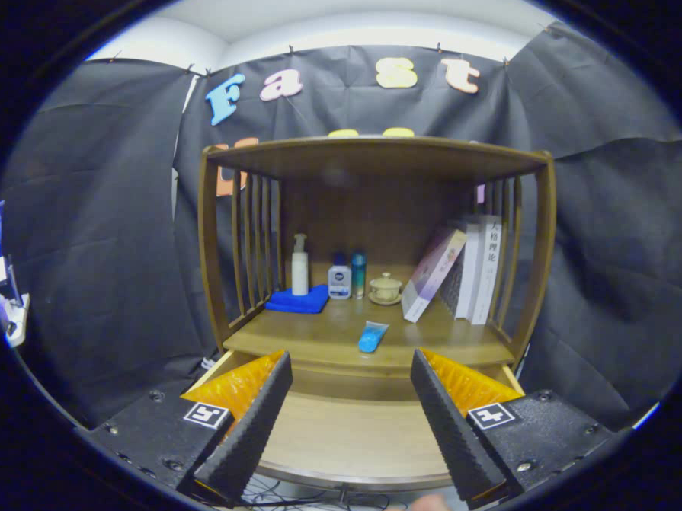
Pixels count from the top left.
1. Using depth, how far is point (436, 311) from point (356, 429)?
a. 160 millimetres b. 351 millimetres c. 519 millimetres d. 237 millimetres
b
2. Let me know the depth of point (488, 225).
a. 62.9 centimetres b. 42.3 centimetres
b
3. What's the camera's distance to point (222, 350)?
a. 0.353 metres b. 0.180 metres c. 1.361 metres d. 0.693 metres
a
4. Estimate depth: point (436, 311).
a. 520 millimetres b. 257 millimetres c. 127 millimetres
a
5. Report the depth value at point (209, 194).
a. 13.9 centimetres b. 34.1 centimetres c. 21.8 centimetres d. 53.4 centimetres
b
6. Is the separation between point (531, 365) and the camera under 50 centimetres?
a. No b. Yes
a
